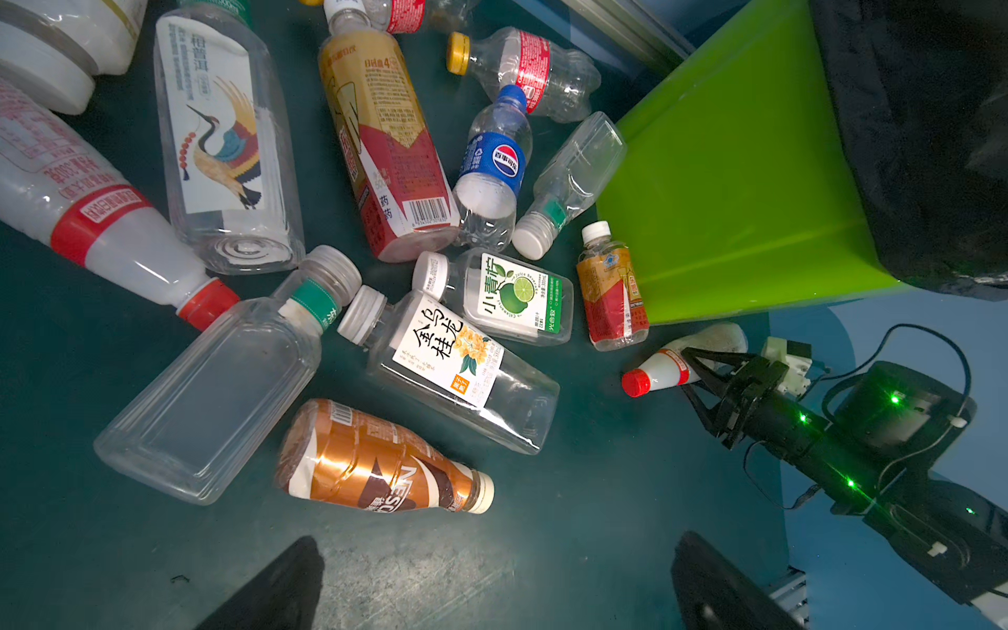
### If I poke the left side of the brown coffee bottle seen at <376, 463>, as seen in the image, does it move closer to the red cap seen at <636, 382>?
yes

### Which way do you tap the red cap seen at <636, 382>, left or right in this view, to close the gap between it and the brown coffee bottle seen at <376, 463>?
left

